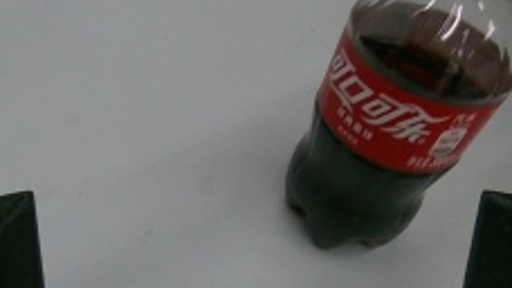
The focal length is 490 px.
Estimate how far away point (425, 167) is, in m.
0.184
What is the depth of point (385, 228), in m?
0.218
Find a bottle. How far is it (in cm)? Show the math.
Location: (430, 59)
Endpoints: (337, 51), (490, 115)
Span in pixels = √((490 − 337)² + (115 − 51)²) = 166 px
True span ≈ 5.8 cm
Distance = focal length × true span ÷ span in pixels = 490 × 5.8 ÷ 166 = 17.1 cm
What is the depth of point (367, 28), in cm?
16.5
